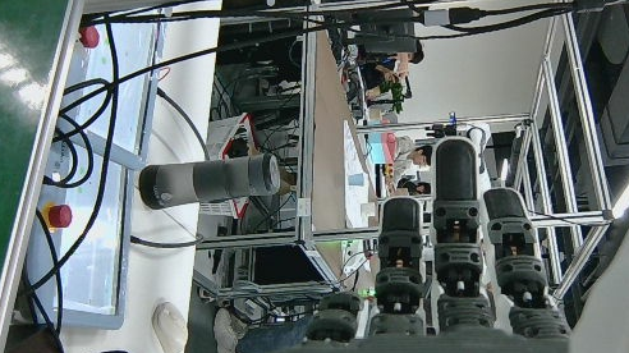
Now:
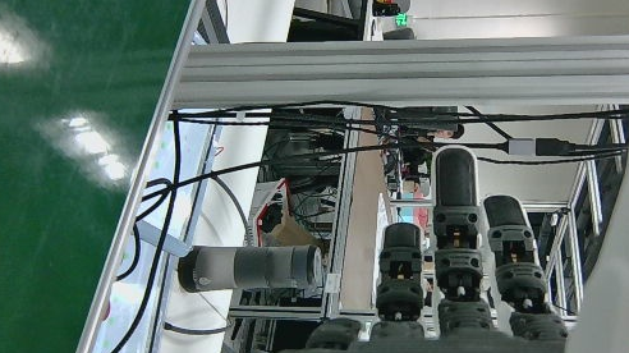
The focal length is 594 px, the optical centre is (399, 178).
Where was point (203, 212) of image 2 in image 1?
[156, 132]
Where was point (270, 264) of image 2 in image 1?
[228, 174]
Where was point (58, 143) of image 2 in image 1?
out of view
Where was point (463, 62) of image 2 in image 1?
out of view
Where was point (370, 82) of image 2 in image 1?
out of view
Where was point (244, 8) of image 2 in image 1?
out of view
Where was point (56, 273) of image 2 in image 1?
out of view
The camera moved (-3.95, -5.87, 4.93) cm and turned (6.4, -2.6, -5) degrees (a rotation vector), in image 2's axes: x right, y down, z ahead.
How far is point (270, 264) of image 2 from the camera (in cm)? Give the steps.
Same point in image 1: (228, 174)
Lens distortion: small
Corrected for the turn = (228, 174) rotated by (-6.4, 2.6, 5) degrees = (254, 227)
Shift in y = 227 − 264 = -37 px
Pixels from centre = 227 − 178 = 49 px
Depth = (focal length × move down − pixels from centre × move ahead) ÷ shift = (594 × (-5.87) − 49 × 4.93) ÷ (-37) = (-3486.78 − 241.57) ÷ (-37) = -3728.35 ÷ (-37) = 100.8 cm
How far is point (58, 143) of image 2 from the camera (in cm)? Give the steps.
Same point in image 1: out of view, so can't triangulate
Depth ≈ 27.8 cm
